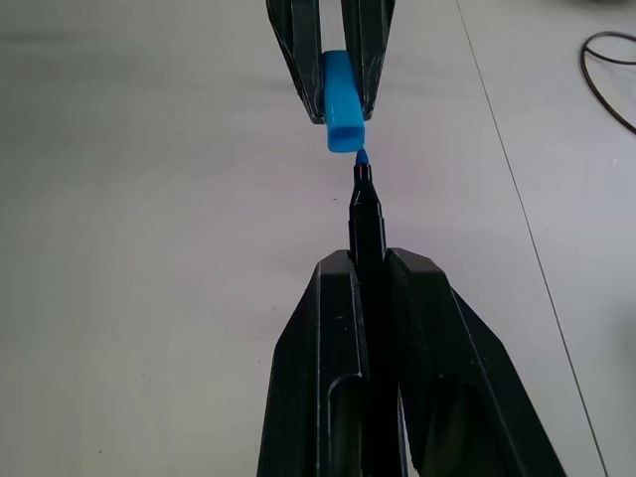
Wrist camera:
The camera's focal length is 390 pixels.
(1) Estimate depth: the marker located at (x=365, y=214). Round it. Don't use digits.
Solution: ten centimetres
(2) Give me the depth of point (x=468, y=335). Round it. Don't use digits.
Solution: six centimetres
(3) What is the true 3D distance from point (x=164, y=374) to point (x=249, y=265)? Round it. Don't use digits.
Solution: seven centimetres
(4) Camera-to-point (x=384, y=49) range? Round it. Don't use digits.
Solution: eleven centimetres
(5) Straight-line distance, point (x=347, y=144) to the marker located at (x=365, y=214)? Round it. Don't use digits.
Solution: two centimetres
